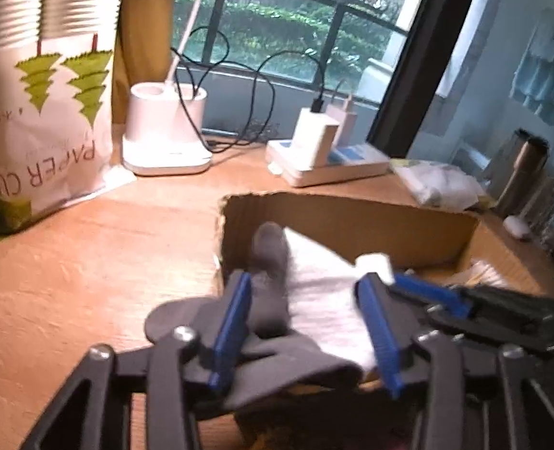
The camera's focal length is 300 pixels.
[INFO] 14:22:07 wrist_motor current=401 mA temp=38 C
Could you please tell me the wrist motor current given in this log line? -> 401 mA
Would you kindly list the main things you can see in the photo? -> Paper cups in a bag, a white holder, black cable, power strip, chargers, cardboard box, grey fabric item, gripper, table, window
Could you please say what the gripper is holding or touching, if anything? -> The gripper appears to be touching a soft item of dark grey and whitish fabric.
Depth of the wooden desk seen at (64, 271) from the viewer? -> 17.2 cm.
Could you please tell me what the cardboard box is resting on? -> The cardboard box is on a wooden table.
